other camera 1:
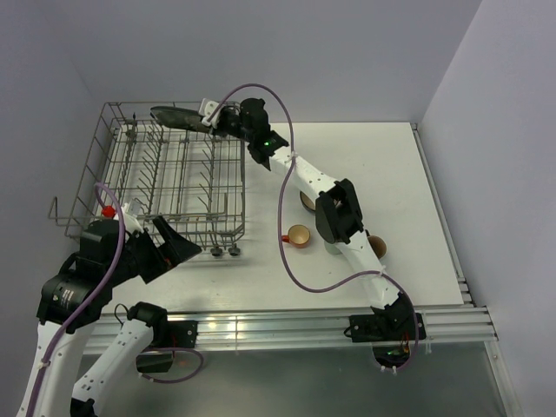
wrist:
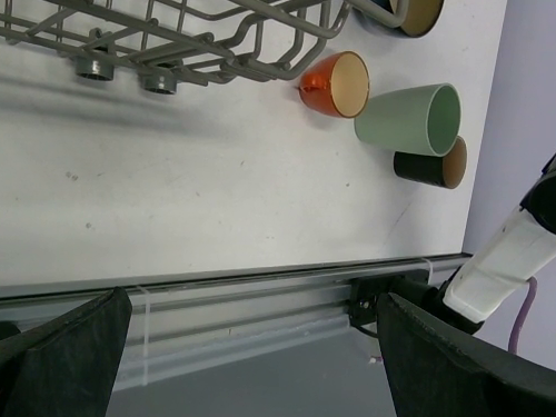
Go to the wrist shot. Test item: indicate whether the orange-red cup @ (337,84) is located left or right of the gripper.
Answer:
Right.
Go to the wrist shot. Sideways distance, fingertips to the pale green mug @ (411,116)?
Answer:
16 centimetres right.
